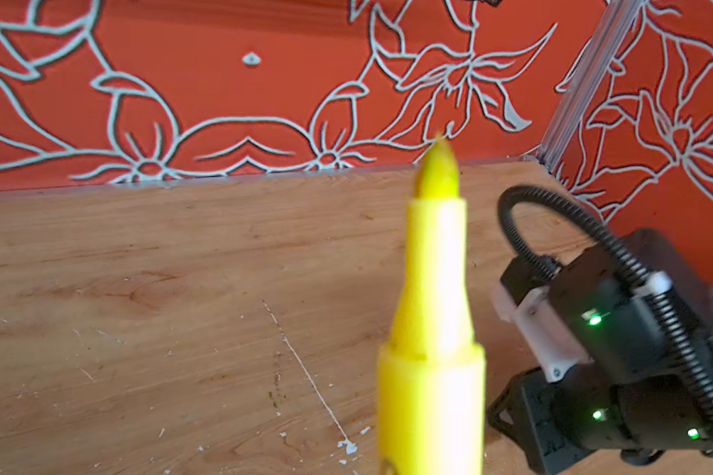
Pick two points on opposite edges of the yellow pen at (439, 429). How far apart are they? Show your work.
True size ~ 1.4 cm
Opposite edges: (378, 428), (484, 430)
Size in the image = sqrt((484 - 378)**2 + (430 - 428)**2) = 106 px
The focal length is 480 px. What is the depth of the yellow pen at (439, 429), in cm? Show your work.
Depth = focal length * true size / size in the image = 480 * 1.4 / 106 = 6.3 cm
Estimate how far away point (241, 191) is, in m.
0.60
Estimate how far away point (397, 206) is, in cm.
67.5
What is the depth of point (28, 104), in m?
0.48
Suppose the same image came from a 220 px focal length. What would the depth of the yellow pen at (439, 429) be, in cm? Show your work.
Depth = focal length * true size / size in the image = 220 * 1.4 / 106 = 2.9 cm
